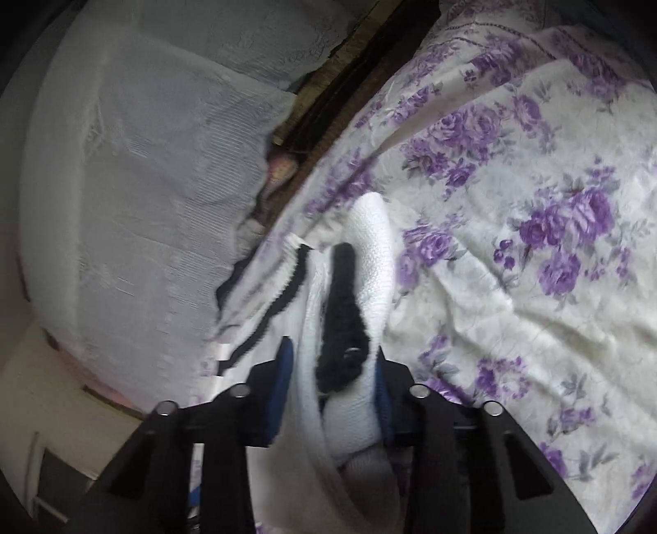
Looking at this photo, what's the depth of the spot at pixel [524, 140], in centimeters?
8.0 centimeters
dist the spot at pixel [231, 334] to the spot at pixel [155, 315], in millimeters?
453 millimeters
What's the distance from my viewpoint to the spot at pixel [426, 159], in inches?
5.3 inches
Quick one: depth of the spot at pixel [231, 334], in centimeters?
44.4 centimeters
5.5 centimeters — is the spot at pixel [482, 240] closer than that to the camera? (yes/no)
no
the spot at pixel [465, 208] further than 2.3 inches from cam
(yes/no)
yes
